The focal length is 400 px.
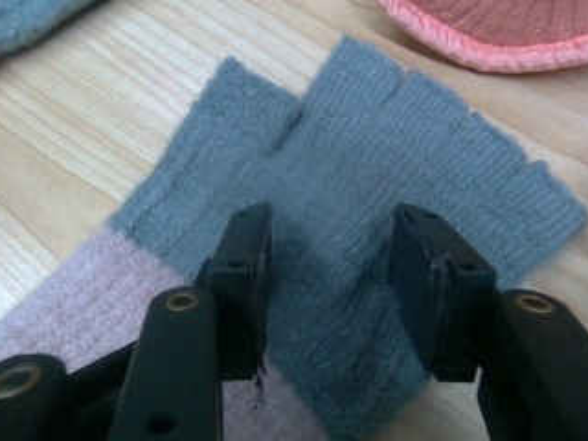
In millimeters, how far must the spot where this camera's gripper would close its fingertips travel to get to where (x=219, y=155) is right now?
47

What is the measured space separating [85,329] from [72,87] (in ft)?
0.283

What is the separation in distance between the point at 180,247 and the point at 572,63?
0.448 ft

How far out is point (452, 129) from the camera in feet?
0.367

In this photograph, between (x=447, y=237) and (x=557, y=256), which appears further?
(x=557, y=256)

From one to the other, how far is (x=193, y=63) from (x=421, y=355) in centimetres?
12.4

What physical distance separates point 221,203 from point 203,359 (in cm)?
6.5

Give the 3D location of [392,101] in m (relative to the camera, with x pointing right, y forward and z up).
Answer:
(0.029, 0.118, 0.035)

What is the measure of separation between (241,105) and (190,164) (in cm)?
2.7

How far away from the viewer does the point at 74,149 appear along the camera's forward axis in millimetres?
132

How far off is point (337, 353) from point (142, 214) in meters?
0.073

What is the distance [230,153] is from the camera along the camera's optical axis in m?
0.129

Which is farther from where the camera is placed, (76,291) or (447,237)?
(76,291)

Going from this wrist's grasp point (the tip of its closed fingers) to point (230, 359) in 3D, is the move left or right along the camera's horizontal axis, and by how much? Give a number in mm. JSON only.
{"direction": "left", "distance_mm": 20}

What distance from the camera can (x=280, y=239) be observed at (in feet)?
0.334

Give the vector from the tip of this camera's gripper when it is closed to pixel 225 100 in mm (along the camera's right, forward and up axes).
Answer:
(-32, 25, 50)

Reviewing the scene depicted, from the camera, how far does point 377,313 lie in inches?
3.78

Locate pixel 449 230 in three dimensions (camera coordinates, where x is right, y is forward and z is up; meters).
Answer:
(0.032, 0.083, -0.002)

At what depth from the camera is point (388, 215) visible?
0.336 ft

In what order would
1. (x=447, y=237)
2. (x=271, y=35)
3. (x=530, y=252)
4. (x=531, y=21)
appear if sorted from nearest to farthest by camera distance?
(x=447, y=237) → (x=530, y=252) → (x=531, y=21) → (x=271, y=35)

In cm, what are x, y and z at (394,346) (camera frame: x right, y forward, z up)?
(2.3, 9.3, -2.9)

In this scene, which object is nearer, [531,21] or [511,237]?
[511,237]

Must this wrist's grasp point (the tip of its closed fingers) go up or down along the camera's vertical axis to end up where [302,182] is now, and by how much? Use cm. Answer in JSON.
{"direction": "up", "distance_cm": 1.8}

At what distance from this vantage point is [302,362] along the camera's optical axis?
9.2cm

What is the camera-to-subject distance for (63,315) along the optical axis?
0.113 metres

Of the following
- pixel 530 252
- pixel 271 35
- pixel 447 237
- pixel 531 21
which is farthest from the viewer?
pixel 271 35

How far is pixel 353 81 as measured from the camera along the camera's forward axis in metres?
0.127
